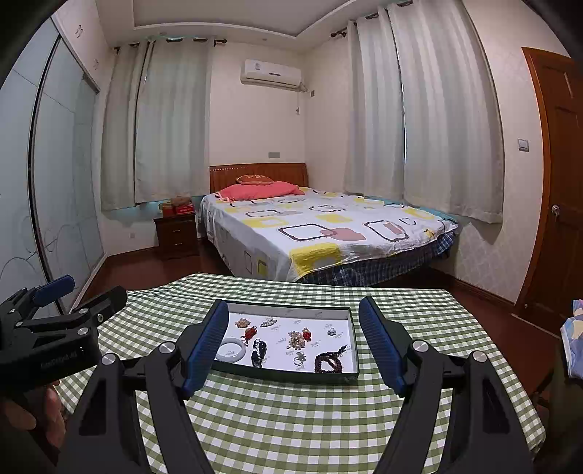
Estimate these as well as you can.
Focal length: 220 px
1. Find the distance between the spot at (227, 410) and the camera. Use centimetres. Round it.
The camera is 29 cm from the spot at (227, 410).
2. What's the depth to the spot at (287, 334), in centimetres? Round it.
49 cm.
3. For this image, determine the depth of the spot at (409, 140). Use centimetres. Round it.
It's roughly 160 cm from the lens.
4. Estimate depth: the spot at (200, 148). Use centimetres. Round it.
Its depth is about 225 cm.
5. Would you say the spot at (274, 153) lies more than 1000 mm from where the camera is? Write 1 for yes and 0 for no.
1
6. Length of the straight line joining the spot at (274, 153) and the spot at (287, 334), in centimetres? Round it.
That's roughly 282 cm.
